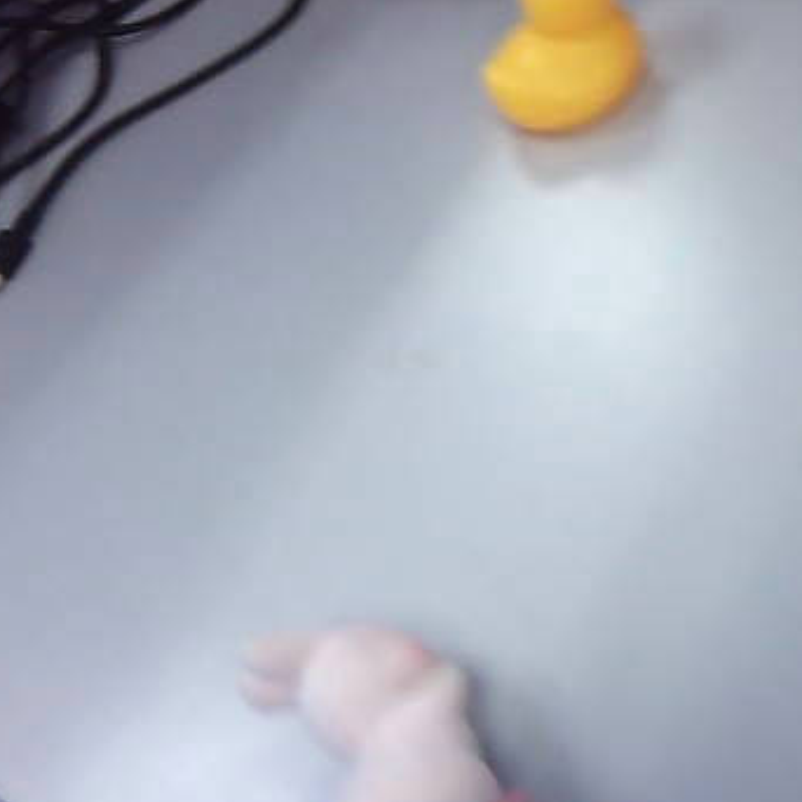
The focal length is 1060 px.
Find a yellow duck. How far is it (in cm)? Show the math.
Location: (568, 62)
Opposite edges: (525, 23), (641, 65)
Size in the image = sqrt((641 - 525)^2 + (65 - 23)^2) = 123 px
Real size: about 3.7 cm
Distance from the camera = focal length * real size / size in the image = 1060 * 3.7 / 123 = 31.9 cm
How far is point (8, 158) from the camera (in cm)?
43.1
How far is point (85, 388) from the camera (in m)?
0.340
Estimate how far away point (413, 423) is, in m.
0.287
